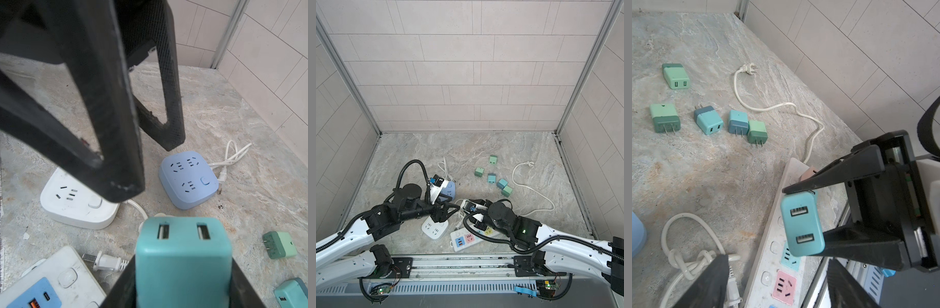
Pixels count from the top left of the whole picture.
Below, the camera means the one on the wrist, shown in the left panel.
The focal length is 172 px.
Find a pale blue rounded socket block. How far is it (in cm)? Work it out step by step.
Pixel: (187, 181)
Edges: (173, 154), (201, 203)
Apparent span = √((201 − 173)² + (203 − 154)²) = 56 px
Real span ≈ 10.0 cm
Depth = focal length × real span ÷ apparent span = 172 × 10.0 ÷ 56 = 30.7 cm
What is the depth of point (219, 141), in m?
0.47
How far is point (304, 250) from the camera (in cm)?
35.1
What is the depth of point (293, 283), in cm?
27.4
